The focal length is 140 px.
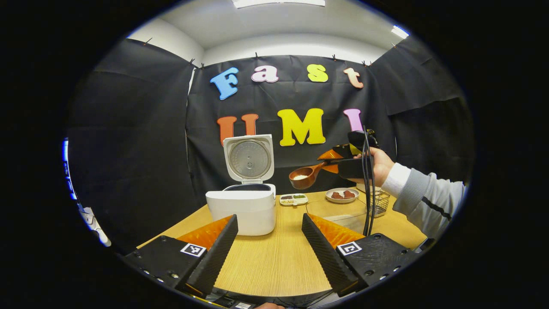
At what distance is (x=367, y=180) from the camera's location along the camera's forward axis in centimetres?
20.7

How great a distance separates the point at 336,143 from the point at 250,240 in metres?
0.907

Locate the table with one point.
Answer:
(274, 261)

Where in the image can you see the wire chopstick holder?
(379, 201)

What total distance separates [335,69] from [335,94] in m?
0.356

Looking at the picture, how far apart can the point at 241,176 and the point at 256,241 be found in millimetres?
373

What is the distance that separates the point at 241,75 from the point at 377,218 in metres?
1.407

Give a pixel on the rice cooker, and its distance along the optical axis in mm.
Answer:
[241, 210], 379 mm

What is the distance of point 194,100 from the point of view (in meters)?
0.946

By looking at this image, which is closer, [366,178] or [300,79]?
[366,178]

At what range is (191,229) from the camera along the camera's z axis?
0.415 meters

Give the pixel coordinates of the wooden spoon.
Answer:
(305, 175)

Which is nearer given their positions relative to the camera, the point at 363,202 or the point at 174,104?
the point at 363,202

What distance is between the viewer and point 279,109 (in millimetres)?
961

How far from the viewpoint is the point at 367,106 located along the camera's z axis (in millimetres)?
895

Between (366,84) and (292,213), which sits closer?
(292,213)

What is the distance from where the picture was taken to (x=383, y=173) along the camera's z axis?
0.654 feet

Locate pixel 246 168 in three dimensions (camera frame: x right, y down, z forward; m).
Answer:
(-0.135, 0.067, 0.668)

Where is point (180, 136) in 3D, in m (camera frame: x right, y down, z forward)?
(-0.727, -0.180, 0.880)

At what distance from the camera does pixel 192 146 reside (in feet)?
3.130

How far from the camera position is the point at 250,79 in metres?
0.963
